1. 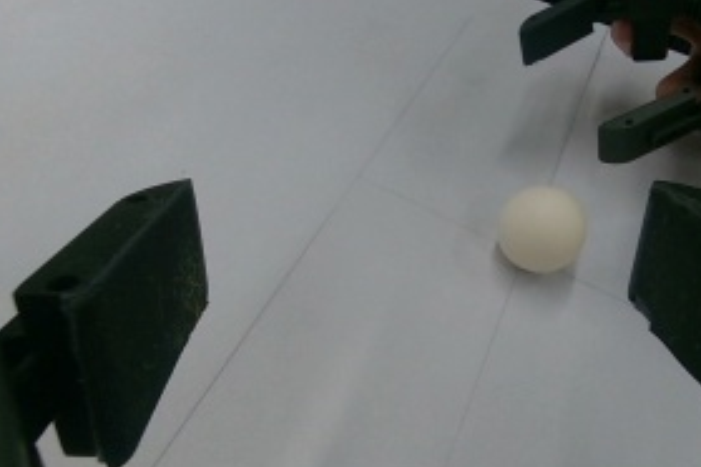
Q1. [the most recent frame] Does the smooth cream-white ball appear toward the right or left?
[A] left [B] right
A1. B

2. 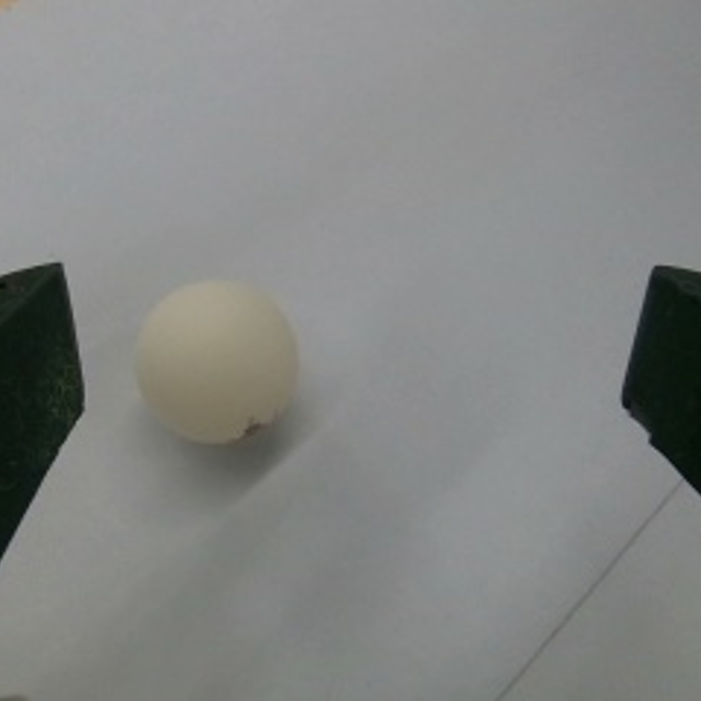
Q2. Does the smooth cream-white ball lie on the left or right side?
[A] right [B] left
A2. B

